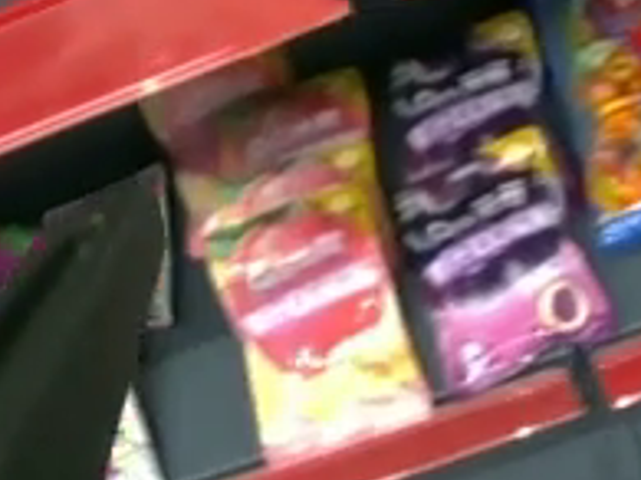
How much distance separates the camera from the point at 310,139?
0.76 m

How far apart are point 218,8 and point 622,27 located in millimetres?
427

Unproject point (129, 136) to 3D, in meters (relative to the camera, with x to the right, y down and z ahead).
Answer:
(-0.136, -0.075, 0.839)

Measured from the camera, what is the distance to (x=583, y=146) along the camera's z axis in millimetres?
666

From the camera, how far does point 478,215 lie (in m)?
0.69

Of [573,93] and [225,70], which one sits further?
[225,70]

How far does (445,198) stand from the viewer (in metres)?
0.71

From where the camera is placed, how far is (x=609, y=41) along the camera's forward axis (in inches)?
26.97

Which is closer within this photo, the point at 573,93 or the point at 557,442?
the point at 573,93

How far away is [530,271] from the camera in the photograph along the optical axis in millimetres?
662

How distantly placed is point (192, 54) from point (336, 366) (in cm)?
38.0

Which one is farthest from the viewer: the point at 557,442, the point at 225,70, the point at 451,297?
the point at 557,442

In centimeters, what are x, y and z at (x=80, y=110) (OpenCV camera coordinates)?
(-7.1, -3.9, 34.7)

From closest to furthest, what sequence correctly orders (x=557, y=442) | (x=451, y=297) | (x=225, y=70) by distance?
(x=451, y=297)
(x=225, y=70)
(x=557, y=442)

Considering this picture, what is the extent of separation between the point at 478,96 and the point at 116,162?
286mm

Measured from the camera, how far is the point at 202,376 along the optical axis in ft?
2.43

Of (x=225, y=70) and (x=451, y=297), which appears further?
(x=225, y=70)

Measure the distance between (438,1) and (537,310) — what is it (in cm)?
24.4

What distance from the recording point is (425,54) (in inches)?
30.36

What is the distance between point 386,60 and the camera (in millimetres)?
791

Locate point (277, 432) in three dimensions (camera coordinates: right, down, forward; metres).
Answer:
(-0.024, 0.123, 0.697)

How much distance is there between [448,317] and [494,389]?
54 mm

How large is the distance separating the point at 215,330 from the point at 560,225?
0.805 feet
